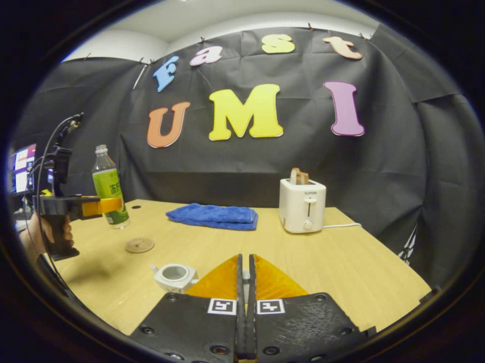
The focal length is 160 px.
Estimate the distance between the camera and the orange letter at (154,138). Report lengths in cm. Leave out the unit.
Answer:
80.6
